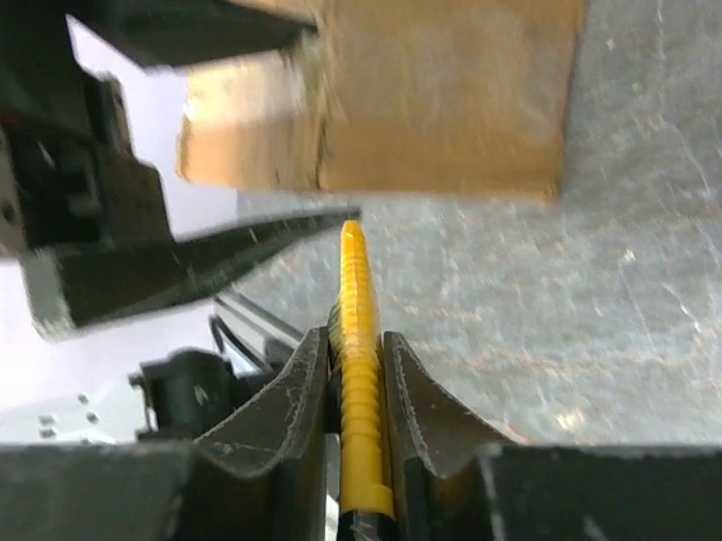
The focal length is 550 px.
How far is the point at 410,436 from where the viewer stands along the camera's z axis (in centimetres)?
7.9

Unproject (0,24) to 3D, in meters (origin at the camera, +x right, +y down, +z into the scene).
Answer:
(-0.097, -0.066, 0.146)

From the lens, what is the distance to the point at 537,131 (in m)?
0.26

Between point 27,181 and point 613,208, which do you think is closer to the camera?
point 27,181

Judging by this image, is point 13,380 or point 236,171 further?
point 13,380

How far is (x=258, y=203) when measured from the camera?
0.63 meters

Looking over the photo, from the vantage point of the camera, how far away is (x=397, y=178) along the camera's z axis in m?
0.22

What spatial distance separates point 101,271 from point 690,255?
0.702ft

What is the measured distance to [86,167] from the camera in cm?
18.1

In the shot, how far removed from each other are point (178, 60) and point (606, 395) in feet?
0.78

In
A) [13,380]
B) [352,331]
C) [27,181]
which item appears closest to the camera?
[352,331]

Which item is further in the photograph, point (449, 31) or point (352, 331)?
point (449, 31)

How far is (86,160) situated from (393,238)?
246 millimetres

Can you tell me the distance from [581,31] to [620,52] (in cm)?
2.6

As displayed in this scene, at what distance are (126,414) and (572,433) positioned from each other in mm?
316

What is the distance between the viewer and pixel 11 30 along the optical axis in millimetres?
150

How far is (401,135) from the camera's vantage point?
0.706 feet

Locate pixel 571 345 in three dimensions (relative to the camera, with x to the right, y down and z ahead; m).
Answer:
(0.103, 0.037, 0.268)

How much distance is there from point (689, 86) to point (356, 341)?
184 millimetres

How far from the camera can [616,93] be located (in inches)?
9.59

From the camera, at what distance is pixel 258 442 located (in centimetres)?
7.8

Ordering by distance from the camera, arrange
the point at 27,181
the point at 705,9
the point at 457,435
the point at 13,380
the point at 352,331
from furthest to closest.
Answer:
1. the point at 13,380
2. the point at 705,9
3. the point at 27,181
4. the point at 352,331
5. the point at 457,435

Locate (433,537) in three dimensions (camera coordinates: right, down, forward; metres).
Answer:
(0.007, 0.026, 0.054)
